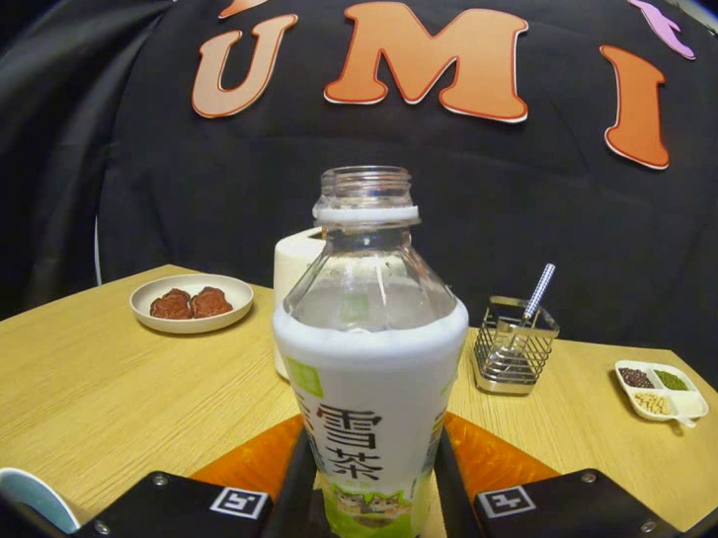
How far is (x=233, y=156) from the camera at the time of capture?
55.7cm

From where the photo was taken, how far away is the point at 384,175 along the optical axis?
8.6 centimetres

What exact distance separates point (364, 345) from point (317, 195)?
1.578 ft

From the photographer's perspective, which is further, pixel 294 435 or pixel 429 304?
pixel 294 435

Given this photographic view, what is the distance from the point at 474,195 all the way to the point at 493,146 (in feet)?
0.30

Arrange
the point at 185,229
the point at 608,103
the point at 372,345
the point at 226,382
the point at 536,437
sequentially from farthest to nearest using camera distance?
the point at 185,229
the point at 608,103
the point at 226,382
the point at 536,437
the point at 372,345

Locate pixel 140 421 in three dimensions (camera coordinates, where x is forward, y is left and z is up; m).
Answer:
(0.196, 0.187, -0.143)

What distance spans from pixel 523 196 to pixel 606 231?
0.15 meters

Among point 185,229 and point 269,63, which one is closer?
point 269,63

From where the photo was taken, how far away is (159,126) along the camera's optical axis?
1.994ft

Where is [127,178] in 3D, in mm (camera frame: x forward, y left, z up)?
(676, 626, 287)

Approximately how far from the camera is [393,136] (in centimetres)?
45.9

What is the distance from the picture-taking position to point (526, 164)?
40.7cm

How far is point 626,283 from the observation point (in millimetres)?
394

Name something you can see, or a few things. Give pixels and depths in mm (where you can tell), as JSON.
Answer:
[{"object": "orange coaster", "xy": [502, 462], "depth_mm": 84}, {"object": "wire holder", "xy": [512, 348]}, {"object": "pale cup", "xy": [33, 497]}, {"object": "bottle", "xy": [368, 378], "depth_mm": 75}]

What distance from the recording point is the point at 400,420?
8.2 cm

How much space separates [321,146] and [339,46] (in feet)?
0.76

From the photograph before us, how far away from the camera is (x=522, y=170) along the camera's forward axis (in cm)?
41.2
